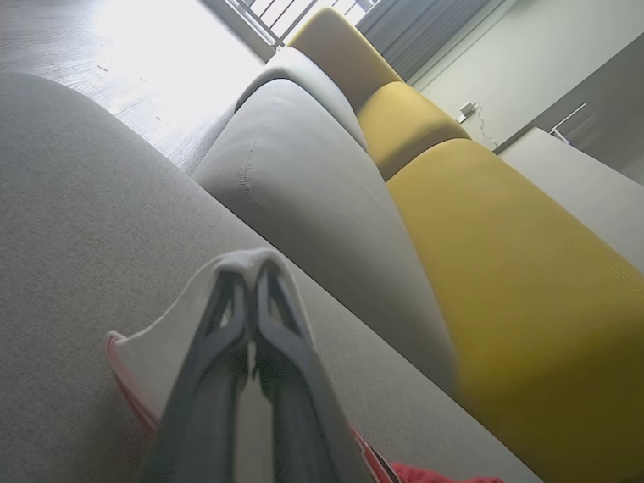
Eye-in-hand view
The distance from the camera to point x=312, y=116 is 120 cm.
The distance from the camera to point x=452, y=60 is 310 cm.
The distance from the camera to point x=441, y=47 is 349 cm.
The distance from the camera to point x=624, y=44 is 179 cm.
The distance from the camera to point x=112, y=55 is 133 cm.
